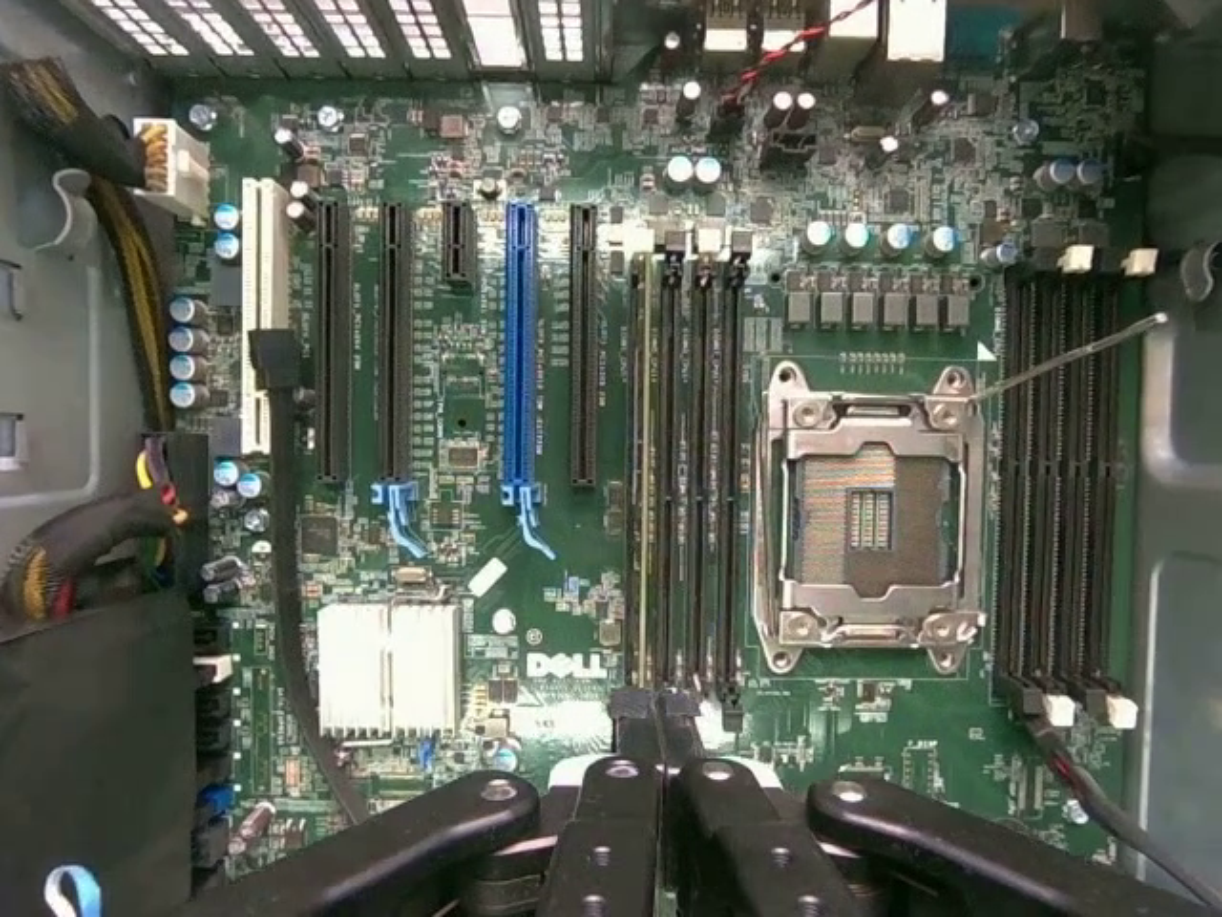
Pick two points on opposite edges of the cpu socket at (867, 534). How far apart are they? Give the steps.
Actual size ≈ 8.4 cm
Opposite edges: (866, 647), (870, 393)
Size in the image = √((870 - 866)² + (647 - 393)²) = 254 px
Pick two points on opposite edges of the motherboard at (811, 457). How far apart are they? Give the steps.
Actual size ≈ 30.4 cm
Opposite edges: (217, 465), (1133, 453)
Size in the image = √((1133 - 217)² + (465 - 453)²) = 916 px
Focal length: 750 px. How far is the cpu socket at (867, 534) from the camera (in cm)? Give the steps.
Distance = focal length · actual size / size in the image = 750 · 8.4 / 254 = 24.8 cm
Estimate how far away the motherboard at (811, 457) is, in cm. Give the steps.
Distance = focal length · actual size / size in the image = 750 · 30.4 / 916 = 24.9 cm
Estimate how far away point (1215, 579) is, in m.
0.223
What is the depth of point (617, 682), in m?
0.253
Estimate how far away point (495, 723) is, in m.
0.251
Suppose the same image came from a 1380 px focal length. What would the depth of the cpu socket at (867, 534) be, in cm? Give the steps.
Distance = focal length · actual size / size in the image = 1380 · 8.4 / 254 = 45.6 cm
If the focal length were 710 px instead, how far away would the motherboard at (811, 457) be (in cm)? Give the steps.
Distance = focal length · actual size / size in the image = 710 · 30.4 / 916 = 23.6 cm
